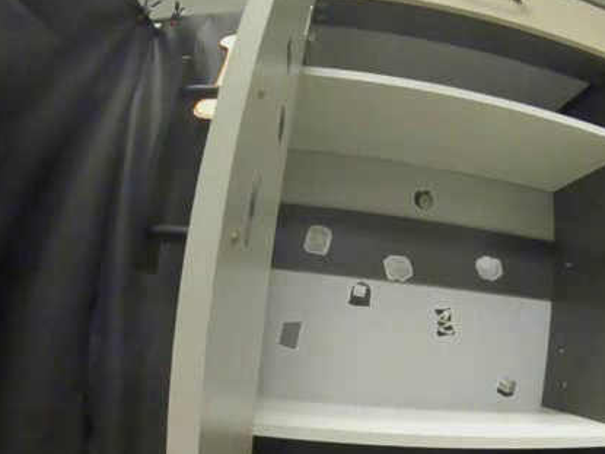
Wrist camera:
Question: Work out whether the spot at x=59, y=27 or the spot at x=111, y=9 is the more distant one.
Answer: When the spot at x=59, y=27 and the spot at x=111, y=9 are compared by camera distance, the farther is the spot at x=111, y=9.

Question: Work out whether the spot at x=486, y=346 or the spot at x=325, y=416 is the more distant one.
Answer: When the spot at x=486, y=346 and the spot at x=325, y=416 are compared by camera distance, the farther is the spot at x=486, y=346.

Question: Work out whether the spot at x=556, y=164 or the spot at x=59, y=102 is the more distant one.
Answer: When the spot at x=556, y=164 and the spot at x=59, y=102 are compared by camera distance, the farther is the spot at x=59, y=102.

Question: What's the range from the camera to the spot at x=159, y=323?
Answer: In this image, the depth of the spot at x=159, y=323 is roughly 89 cm.

